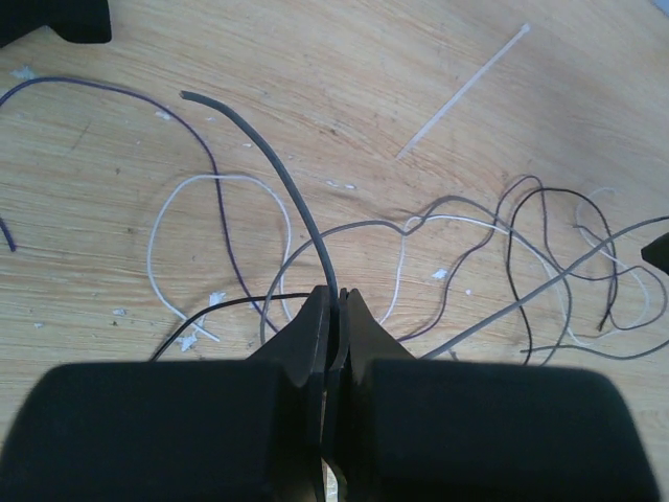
> in the picture how much farther away the spot at pixel (x=458, y=112) is than the spot at pixel (x=90, y=231)
(in centimeters)
Around 15.2 centimetres deeper.
> What's the depth of the spot at pixel (x=171, y=213) in this frame? (in centimeters)
It's 23.7 centimetres away.
> Determine whether the spot at pixel (x=438, y=223) is positioned at a distance of less than 20 centimetres from the camera. Return a boolean.
False
